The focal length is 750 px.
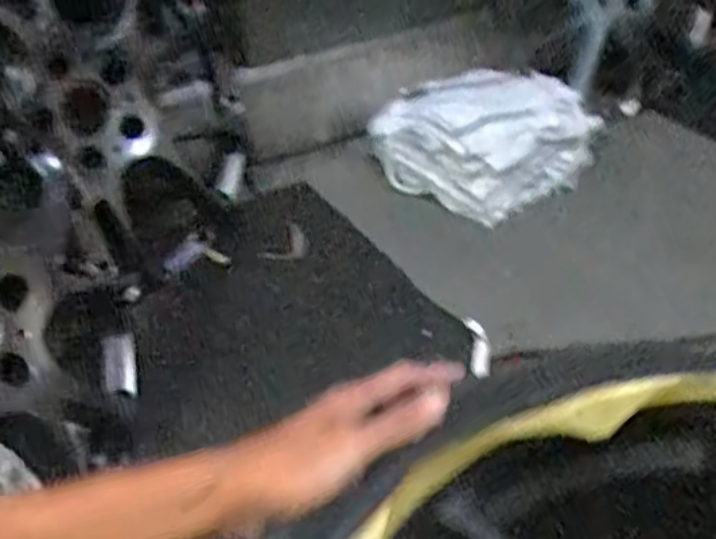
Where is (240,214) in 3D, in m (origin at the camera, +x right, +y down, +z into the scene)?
(-0.183, -0.085, 1.163)

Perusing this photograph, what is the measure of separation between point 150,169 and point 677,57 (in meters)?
0.882

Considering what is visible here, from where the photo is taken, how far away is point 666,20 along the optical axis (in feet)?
4.001

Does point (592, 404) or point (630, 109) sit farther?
point (630, 109)

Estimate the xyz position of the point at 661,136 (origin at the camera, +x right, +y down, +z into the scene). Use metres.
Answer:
(0.517, -0.226, 1.278)

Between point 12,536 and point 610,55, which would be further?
point 610,55

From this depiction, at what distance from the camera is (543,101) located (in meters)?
1.087

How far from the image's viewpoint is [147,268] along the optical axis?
92.8cm

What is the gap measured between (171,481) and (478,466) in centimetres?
16.3

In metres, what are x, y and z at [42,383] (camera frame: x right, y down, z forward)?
(-0.294, 0.106, 0.698)

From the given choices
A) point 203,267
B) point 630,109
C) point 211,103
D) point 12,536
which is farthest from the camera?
point 630,109

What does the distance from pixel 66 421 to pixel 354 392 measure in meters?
0.386

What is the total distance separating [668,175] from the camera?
1309 mm

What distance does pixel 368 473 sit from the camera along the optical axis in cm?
40.0

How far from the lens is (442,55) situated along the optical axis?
4.246ft

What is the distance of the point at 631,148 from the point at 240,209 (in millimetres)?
665

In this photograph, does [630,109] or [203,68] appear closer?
[203,68]

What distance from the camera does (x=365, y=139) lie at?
4.033ft

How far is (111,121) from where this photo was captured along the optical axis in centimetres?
88.6

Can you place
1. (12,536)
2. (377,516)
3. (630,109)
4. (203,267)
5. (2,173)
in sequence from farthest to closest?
(630,109) > (203,267) > (2,173) > (377,516) > (12,536)

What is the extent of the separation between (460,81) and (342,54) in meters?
0.180

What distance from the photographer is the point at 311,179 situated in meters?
1.232

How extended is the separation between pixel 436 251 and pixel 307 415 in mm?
731
